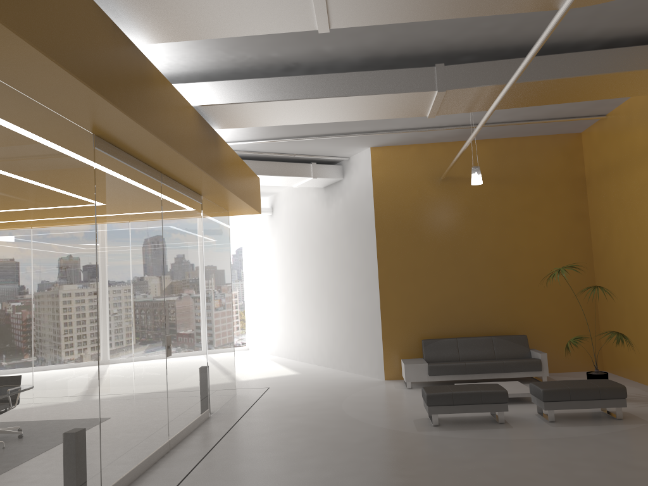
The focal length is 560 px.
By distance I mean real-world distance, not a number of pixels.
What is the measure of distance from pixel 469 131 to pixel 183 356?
6.42 meters

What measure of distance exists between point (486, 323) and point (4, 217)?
8.75 metres

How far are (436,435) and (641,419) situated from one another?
100.0 inches

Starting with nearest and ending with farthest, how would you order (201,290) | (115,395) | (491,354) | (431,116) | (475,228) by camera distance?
1. (115,395)
2. (431,116)
3. (201,290)
4. (491,354)
5. (475,228)

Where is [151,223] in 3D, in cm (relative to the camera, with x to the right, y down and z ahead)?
(-197, -23, 641)

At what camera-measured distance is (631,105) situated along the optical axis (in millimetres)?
8772

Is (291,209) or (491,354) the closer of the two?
(491,354)

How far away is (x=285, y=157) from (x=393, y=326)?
402 cm

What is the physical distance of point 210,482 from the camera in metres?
5.33

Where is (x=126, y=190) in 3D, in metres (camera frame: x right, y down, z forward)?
(-2.03, -0.54, 5.77)

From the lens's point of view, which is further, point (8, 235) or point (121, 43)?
point (121, 43)

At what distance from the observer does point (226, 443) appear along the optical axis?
263 inches

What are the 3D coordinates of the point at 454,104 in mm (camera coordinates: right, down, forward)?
(1660, -1756, 7128)

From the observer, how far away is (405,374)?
31.5ft

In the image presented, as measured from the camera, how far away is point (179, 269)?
7289 millimetres

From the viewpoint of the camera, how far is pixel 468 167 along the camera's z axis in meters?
10.8

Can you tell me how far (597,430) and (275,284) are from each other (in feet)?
33.9

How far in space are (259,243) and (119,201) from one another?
36.8ft

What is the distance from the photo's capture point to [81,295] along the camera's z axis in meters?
4.70

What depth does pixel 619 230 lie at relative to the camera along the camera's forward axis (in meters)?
9.43

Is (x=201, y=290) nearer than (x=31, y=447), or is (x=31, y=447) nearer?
(x=31, y=447)

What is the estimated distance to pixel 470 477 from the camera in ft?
16.7

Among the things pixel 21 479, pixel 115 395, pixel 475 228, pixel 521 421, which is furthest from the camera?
pixel 475 228
